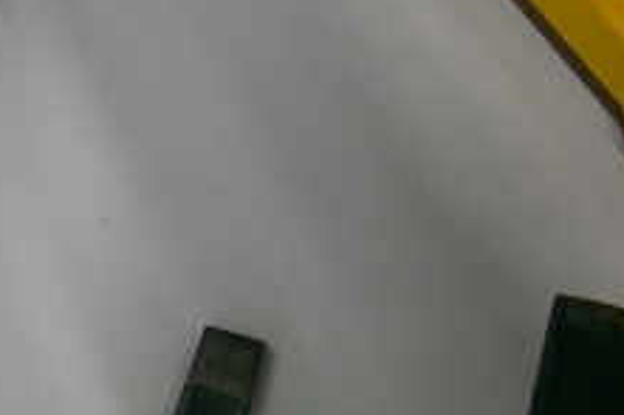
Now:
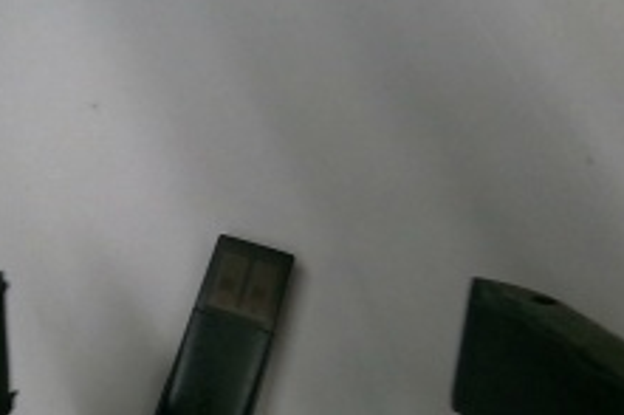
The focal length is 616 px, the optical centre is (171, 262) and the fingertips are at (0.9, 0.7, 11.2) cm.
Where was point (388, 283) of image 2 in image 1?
[343, 365]
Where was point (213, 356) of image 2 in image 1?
out of view
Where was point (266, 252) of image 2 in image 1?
[242, 340]
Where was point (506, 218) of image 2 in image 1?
[439, 311]
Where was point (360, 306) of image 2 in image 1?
[320, 383]
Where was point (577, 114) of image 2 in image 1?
[488, 226]
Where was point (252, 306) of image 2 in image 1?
[231, 383]
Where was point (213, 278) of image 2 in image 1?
[200, 360]
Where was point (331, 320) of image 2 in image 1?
[297, 395]
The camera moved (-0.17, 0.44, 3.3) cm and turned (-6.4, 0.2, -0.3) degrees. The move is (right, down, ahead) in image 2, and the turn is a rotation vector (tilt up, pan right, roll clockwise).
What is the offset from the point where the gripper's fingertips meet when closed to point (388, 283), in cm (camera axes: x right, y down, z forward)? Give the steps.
In image 1: (343, 365)
Lens distortion: small
Corrected for the turn = (343, 365) rotated by (6.4, -0.2, 0.3) degrees = (338, 296)
Disparity in x = 338 − 388 = -50 px
Pixels from centre = 338 − 171 = 167 px
Depth = (focal length × move right − pixels from centre × move ahead) / disparity = (616 × (-0.17) − 167 × 3.3) / (-50) = (-104.72 − 551.1) / (-50) = -655.82 / (-50) = 13.1 cm
Right of the camera = (x − centre x) × depth / focal length = (388 − 171) × 13.1 / 616 = 4.6 cm
Down from the camera = (y − centre y) × depth / focal length = (283 − 262) × 13.1 / 616 = 0.4 cm
From the fingertips = (right, down, depth) − fingertips = (4.6, 0.4, 13.1) − (0.9, 0.7, 11.2) = (3.7, -0.3, 1.9) cm
Between the fingers? no
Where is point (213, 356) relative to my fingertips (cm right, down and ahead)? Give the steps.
In image 1: out of view, so can't triangulate
Depth ≈ 11.6 cm
Right of the camera = (x − centre x) × depth / focal length = (213 − 171) × 11.6 / 616 = 0.8 cm
Down from the camera = (y − centre y) × depth / focal length = (356 − 262) × 11.6 / 616 = 1.8 cm
From the fingertips = (right, down, depth) − fingertips = (0.8, 1.8, 11.6) − (0.9, 0.7, 11.2) = (-0.1, 1.1, 0.4) cm
Between the fingers? maybe
